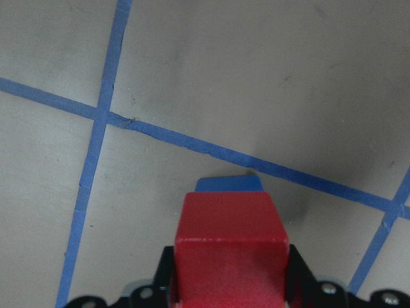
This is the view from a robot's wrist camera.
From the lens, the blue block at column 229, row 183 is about 21.8 cm away.
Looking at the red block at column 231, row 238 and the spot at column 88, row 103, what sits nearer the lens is the red block at column 231, row 238.
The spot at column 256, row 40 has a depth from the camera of 20.6 cm.
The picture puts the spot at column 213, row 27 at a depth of 20.6 cm.
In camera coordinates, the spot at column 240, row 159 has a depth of 22.8 cm.
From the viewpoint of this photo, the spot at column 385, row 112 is 21.1 cm away.
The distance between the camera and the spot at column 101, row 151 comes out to 23.5 cm.
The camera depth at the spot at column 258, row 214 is 14.8 cm.
